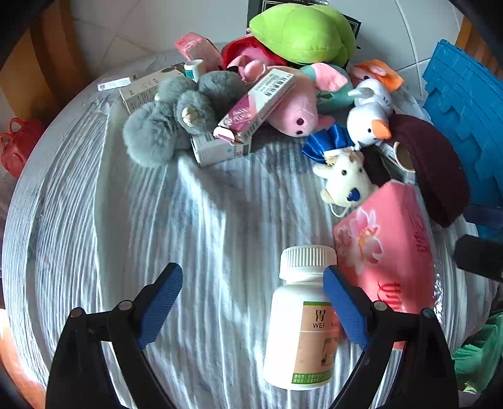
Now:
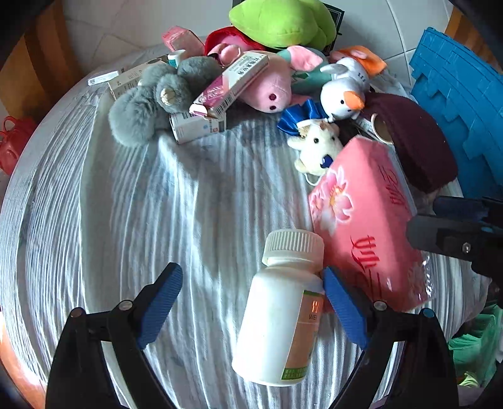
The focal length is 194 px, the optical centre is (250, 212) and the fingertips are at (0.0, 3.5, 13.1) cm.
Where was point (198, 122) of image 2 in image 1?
[223, 146]
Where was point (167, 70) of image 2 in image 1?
[188, 85]
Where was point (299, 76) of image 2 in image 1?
[323, 97]
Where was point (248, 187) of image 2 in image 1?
[275, 219]
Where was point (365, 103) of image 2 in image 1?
[391, 132]
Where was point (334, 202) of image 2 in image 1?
[364, 244]
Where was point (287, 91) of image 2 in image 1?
[314, 115]
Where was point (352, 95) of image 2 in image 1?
[380, 124]
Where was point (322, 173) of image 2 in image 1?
[348, 206]
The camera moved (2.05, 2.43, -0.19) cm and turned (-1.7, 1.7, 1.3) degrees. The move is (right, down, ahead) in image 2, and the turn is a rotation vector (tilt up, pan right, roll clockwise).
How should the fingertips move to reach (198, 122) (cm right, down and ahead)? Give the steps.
In image 1: (223, 146)
Lens distortion: too large to triangulate
Estimated depth ≈ 18.7 cm
Right of the camera ≈ -5.6 cm
Down from the camera ≈ -9.7 cm
Offset = (right, down, depth) − fingertips = (-5.6, -9.7, 18.7) − (0.0, 3.5, 13.1) = (-5.6, -13.2, 5.6) cm
Between the fingers? no
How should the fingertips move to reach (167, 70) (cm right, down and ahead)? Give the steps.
In image 1: (188, 85)
Lens distortion: too large to triangulate
Estimated depth ≈ 16.1 cm
Right of the camera ≈ -9.5 cm
Down from the camera ≈ -16.2 cm
Offset = (right, down, depth) − fingertips = (-9.5, -16.2, 16.1) − (0.0, 3.5, 13.1) = (-9.5, -19.7, 3.0) cm
Between the fingers? no
